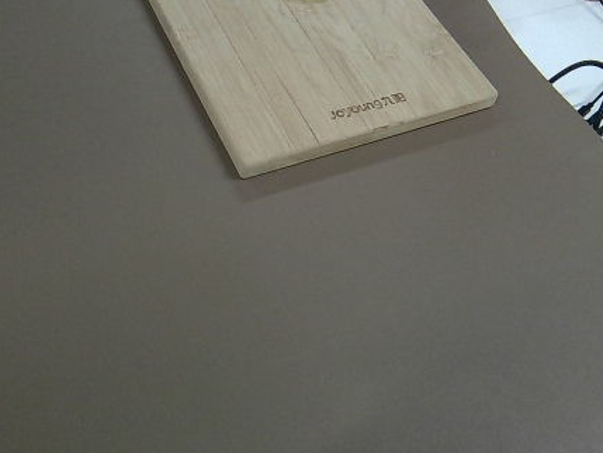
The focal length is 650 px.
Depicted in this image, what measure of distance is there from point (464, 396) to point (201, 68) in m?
0.316

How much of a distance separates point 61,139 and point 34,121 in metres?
0.027

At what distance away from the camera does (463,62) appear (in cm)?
57.3

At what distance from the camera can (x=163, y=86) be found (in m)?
0.526

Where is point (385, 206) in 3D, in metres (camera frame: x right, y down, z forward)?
(0.064, -0.015, 0.494)

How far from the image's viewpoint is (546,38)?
2.647 feet

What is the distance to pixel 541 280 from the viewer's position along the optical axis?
0.479m

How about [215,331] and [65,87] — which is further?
[65,87]

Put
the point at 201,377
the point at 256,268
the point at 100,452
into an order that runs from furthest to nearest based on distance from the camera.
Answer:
the point at 256,268 → the point at 201,377 → the point at 100,452

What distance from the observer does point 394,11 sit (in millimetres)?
596

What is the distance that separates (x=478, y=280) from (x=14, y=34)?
41.9cm

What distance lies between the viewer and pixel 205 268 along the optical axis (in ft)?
1.449

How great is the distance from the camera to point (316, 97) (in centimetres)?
52.2

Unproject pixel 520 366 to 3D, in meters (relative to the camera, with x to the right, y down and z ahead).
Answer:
(0.147, 0.094, 0.438)

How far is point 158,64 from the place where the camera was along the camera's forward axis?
0.539 m

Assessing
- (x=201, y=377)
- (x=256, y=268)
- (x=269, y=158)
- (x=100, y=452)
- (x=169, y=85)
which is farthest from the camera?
(x=169, y=85)

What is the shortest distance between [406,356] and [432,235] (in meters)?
0.101

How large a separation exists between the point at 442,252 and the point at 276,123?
159mm

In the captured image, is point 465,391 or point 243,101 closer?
point 465,391

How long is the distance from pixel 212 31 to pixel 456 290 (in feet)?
0.955

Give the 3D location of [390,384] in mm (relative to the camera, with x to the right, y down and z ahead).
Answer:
(56, 101, 416)

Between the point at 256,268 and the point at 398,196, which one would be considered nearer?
the point at 256,268

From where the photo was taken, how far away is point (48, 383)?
383 mm
